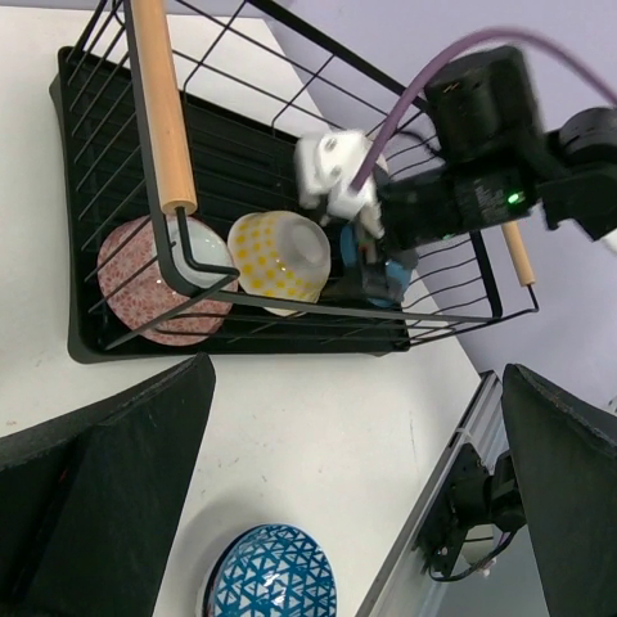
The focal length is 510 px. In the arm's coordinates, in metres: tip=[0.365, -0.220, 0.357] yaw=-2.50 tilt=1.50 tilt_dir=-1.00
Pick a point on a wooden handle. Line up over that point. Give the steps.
Wooden handle: pixel (162, 99)
Going straight down, the gripper lands at: (22, 522)
Offset right in the picture ≈ -0.060 m (as if seen from straight overhead; perspective puts the point's pixel right of the landing spot)
Offset up in the picture ≈ 0.181 m
Picture right, in the arm's axes = (cos(yaw), sin(yaw)) = (cos(-2.50), sin(-2.50)) = (-0.801, -0.598)
Picture up, in the arm's axes = (-sin(yaw), cos(yaw)) = (0.598, -0.801)
Move = offset right · picture right + offset up · picture up = -0.060 · (-0.801, -0.598) + 0.181 · (0.598, -0.801) = (0.156, -0.109) m
Target = tip + move = (0.365, -0.220) + (0.156, -0.109) = (0.521, -0.329) m
Distance to move = √(0.156² + (-0.109)²) = 0.190 m
Lined up to begin with (within 0.02 m)? 0.190 ≥ 0.02, so no
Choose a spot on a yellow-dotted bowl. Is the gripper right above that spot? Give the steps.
Yellow-dotted bowl: pixel (282, 256)
Going straight down, the gripper lands at: (22, 522)
Offset right in the picture ≈ 0.108 m
Offset up in the picture ≈ 0.245 m
Picture right, in the arm's axes = (cos(yaw), sin(yaw)) = (cos(-2.50), sin(-2.50)) = (-0.801, -0.598)
Picture up, in the arm's axes = (-sin(yaw), cos(yaw)) = (0.598, -0.801)
Move = offset right · picture right + offset up · picture up = 0.108 · (-0.801, -0.598) + 0.245 · (0.598, -0.801) = (0.060, -0.261) m
Target = tip + move = (0.365, -0.220) + (0.060, -0.261) = (0.425, -0.481) m
Distance to move = √(0.060² + (-0.261)²) = 0.268 m
Lined up (within 0.02 m)? 0.268 ≥ 0.02, so no
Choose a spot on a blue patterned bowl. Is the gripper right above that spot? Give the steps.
Blue patterned bowl: pixel (273, 572)
Going straight down, the gripper lands at: (22, 522)
Offset right in the picture ≈ 0.199 m
Offset up in the picture ≈ -0.015 m
Picture right, in the arm's axes = (cos(yaw), sin(yaw)) = (cos(-2.50), sin(-2.50)) = (-0.801, -0.598)
Picture up, in the arm's axes = (-sin(yaw), cos(yaw)) = (0.598, -0.801)
Move = offset right · picture right + offset up · picture up = 0.199 · (-0.801, -0.598) + (-0.015) · (0.598, -0.801) = (-0.168, -0.107) m
Target = tip + move = (0.365, -0.220) + (-0.168, -0.107) = (0.197, -0.327) m
Distance to move = √((-0.168)² + (-0.107)²) = 0.199 m
Lined up (within 0.02 m)? 0.199 ≥ 0.02, so no
